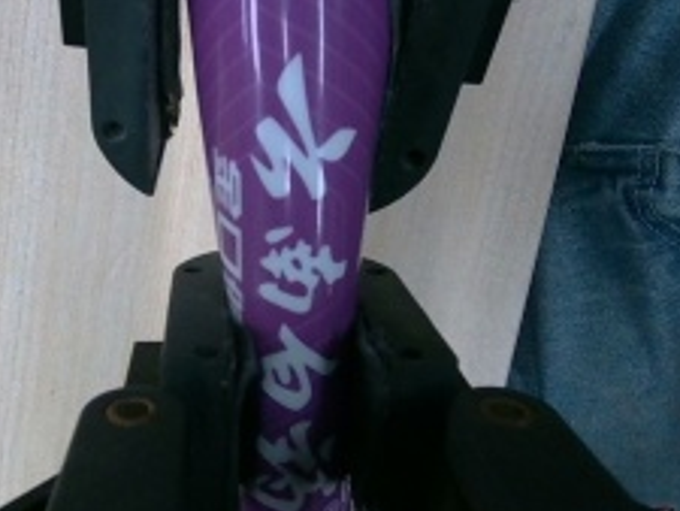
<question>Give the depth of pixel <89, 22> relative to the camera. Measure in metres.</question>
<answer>Approximately 0.076 m.</answer>
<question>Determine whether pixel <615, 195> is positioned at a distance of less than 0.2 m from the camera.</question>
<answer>No</answer>
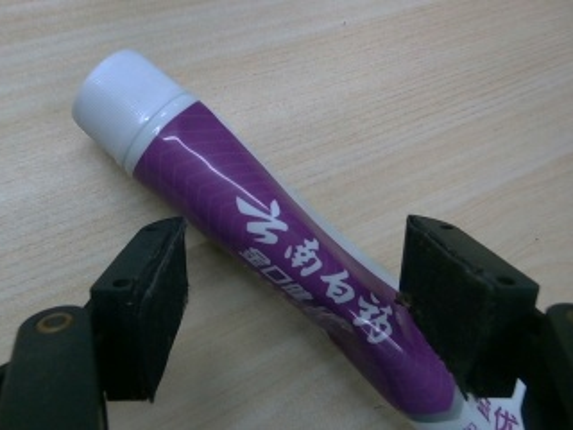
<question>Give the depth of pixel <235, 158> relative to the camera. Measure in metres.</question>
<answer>Approximately 0.099 m.</answer>
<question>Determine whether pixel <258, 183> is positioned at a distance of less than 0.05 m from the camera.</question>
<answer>No</answer>
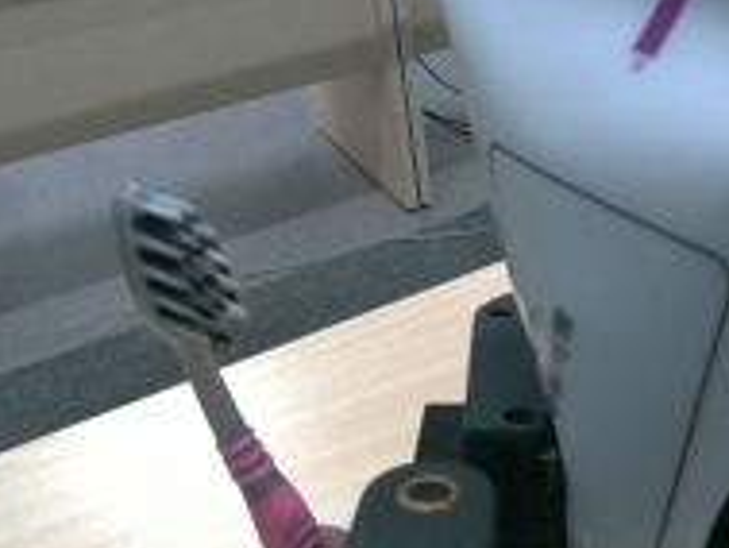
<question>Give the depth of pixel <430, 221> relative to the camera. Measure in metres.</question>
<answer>Approximately 1.734 m.</answer>
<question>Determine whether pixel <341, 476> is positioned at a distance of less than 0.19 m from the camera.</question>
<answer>No</answer>
